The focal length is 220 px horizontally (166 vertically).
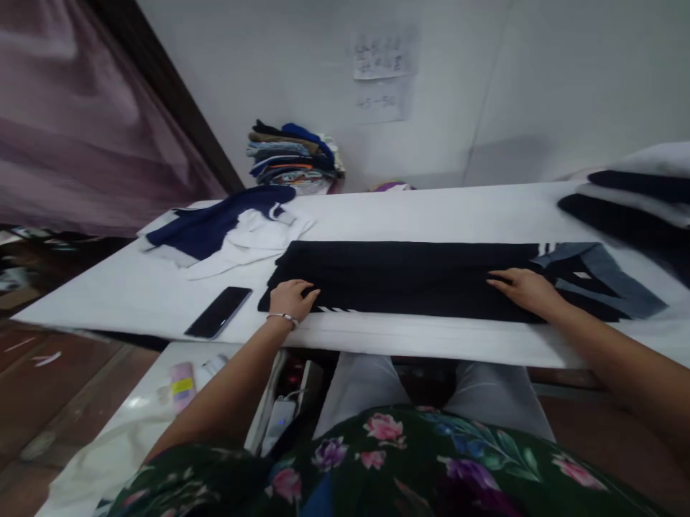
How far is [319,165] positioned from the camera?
3.850ft

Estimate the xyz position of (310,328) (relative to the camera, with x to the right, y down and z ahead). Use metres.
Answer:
(-0.069, 0.184, 0.439)

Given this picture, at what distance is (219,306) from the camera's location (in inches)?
20.44

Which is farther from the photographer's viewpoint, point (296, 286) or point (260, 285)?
point (260, 285)

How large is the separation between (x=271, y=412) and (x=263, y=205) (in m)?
0.770

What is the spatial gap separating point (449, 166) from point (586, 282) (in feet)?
3.982

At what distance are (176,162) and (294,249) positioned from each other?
153.5cm

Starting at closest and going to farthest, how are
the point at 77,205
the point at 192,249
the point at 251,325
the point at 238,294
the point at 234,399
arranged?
the point at 234,399 → the point at 251,325 → the point at 238,294 → the point at 192,249 → the point at 77,205

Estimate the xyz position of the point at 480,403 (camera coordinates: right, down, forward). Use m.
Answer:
(0.273, 0.388, 0.444)

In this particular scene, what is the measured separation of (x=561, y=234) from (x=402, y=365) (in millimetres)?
867

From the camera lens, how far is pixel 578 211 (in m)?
0.639

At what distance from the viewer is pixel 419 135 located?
4.099 feet

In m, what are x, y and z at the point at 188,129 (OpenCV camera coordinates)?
(-1.138, -1.237, 1.642)

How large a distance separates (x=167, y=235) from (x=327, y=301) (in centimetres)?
70.7

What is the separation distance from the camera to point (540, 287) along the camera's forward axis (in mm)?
369

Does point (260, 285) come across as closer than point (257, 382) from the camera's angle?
No

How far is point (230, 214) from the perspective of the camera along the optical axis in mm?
776

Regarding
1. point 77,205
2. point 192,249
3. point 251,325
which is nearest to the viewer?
point 251,325

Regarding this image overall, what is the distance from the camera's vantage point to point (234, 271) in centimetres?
62.2

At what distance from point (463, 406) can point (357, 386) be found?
223 millimetres

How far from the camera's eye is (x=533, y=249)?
0.511 meters

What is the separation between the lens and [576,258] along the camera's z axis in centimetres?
49.3

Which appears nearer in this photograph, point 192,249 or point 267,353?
point 267,353
